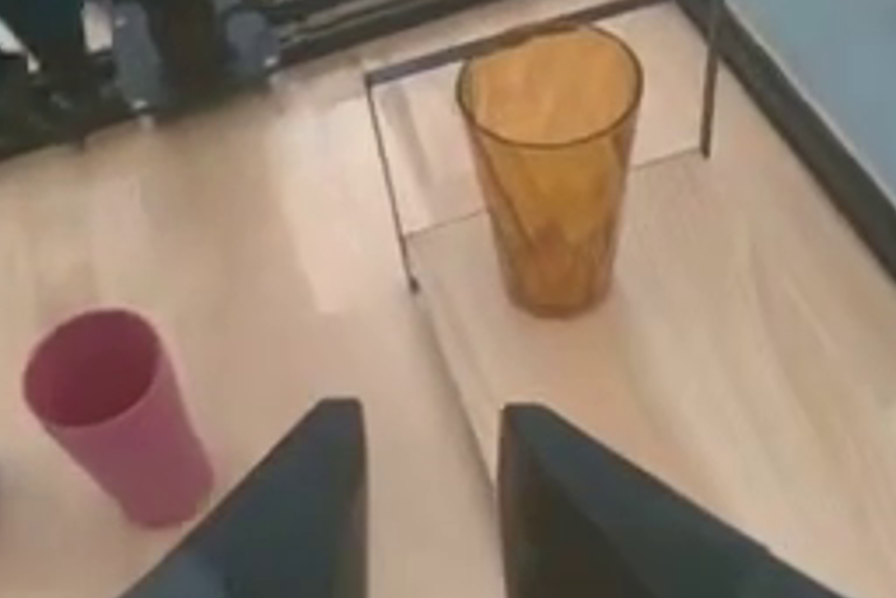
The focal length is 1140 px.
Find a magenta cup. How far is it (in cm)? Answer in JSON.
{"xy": [162, 477], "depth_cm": 62.9}
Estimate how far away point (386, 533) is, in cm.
65.3
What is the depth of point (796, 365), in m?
0.618
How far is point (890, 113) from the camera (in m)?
1.781
